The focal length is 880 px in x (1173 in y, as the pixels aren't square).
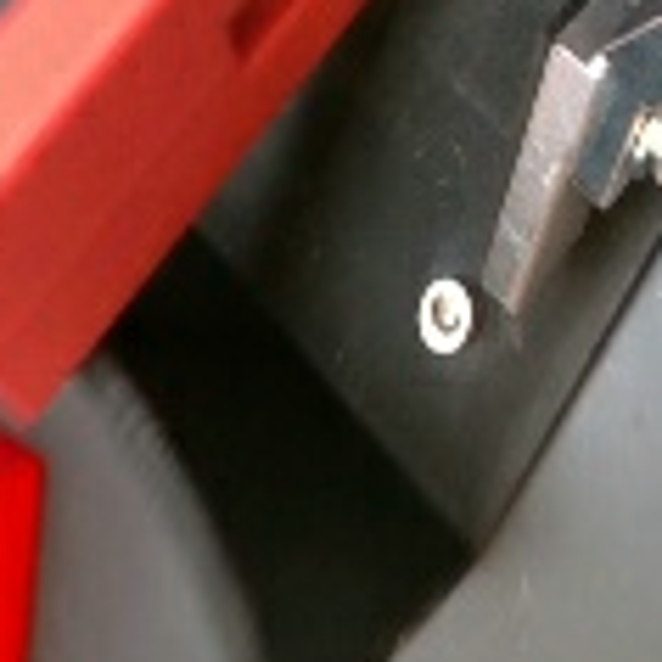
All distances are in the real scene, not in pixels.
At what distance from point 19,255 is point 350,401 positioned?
0.078 m

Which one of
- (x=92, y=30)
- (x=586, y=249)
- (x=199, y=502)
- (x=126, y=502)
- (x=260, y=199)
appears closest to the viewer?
(x=92, y=30)

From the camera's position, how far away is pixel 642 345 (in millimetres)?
155

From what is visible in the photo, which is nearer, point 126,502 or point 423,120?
point 423,120

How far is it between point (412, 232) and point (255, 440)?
43 millimetres

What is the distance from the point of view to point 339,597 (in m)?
0.132

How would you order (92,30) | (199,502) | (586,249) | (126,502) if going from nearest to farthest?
(92,30) < (199,502) < (586,249) < (126,502)

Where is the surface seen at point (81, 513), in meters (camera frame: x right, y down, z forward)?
(-0.063, 0.034, 0.221)

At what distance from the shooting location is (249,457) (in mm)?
143

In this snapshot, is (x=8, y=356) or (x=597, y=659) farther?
(x=597, y=659)

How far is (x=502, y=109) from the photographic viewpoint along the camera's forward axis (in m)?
0.156

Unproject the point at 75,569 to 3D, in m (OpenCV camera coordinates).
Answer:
(-0.065, 0.045, 0.223)

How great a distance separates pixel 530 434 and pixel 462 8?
0.058 metres

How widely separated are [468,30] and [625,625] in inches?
3.26

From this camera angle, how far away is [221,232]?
0.607ft

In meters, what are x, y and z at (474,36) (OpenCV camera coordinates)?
(0.026, -0.040, 0.157)

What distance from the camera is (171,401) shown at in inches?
5.53

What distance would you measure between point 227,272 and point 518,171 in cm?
8.2

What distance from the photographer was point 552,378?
15.5 centimetres

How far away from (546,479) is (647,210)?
4.1cm

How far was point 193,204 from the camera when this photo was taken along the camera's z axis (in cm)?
13.9

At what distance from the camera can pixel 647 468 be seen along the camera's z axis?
0.514ft

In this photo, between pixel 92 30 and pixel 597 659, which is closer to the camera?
pixel 92 30
